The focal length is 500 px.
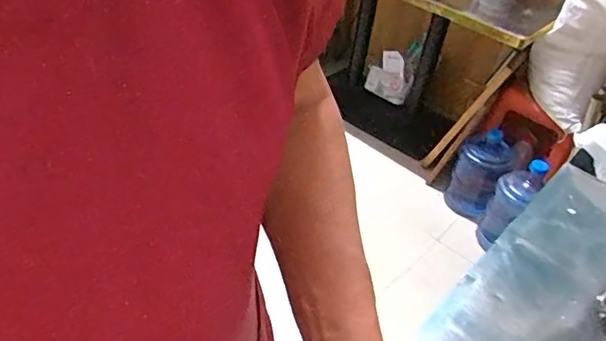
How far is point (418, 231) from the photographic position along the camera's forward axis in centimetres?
200.5

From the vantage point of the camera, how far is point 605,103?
1.259 meters

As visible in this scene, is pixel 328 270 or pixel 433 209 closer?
pixel 328 270

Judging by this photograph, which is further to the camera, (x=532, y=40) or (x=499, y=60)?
(x=499, y=60)

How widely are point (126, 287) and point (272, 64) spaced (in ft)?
0.393

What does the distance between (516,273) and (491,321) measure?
0.104 meters

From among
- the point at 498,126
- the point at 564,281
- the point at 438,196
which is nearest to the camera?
the point at 564,281

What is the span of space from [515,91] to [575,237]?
111.4 cm

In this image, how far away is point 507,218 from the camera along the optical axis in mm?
1707

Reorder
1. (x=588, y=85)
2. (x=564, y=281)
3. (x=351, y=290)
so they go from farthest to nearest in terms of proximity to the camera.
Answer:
1. (x=588, y=85)
2. (x=564, y=281)
3. (x=351, y=290)

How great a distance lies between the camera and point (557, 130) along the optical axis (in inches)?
69.41

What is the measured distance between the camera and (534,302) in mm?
732

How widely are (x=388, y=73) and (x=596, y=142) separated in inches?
54.72

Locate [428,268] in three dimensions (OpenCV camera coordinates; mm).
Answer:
(470, 367, 1890)

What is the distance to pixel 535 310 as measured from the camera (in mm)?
724

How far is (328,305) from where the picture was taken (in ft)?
1.199

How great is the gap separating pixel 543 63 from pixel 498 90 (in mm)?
198

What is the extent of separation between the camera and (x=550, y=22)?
5.632 ft

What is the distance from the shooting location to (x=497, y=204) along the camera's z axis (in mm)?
1759

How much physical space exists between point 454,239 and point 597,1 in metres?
0.917

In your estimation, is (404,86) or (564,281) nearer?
(564,281)

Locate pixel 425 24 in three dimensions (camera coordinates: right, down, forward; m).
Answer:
(0.538, -0.640, 2.200)

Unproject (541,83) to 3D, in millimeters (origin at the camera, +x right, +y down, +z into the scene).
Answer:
(817, -299, 1718)
